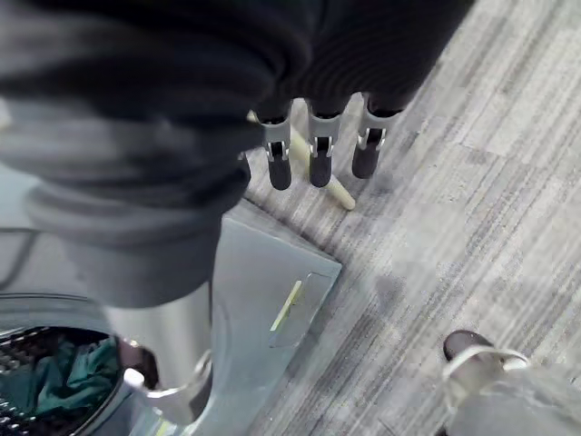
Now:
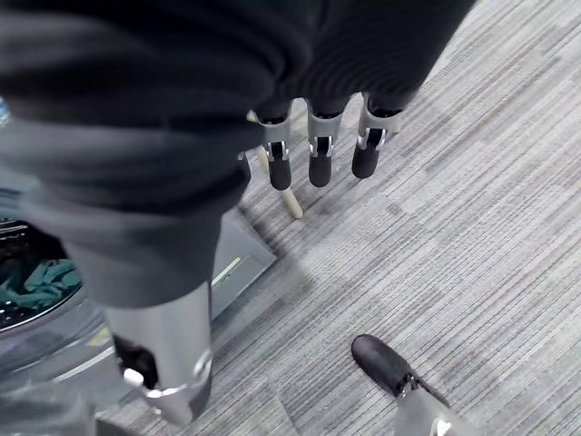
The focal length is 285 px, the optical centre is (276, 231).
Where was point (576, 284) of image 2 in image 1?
out of view
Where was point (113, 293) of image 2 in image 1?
on the gripper
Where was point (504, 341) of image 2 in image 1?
out of view
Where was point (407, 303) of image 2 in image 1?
[546, 277]
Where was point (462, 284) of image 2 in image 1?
out of view
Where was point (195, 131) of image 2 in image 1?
on the gripper
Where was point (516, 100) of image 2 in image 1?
out of view
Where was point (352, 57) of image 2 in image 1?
on the gripper
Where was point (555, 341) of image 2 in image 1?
out of view
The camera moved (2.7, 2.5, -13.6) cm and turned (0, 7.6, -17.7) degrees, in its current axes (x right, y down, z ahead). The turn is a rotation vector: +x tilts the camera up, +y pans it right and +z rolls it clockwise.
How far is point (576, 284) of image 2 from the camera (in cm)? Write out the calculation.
In image 1: out of view, so can't triangulate
Estimated depth ~ 54.5 cm
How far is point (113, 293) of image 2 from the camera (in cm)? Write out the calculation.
In image 1: it moves with the camera, so can't triangulate
Estimated depth ~ 6.6 cm
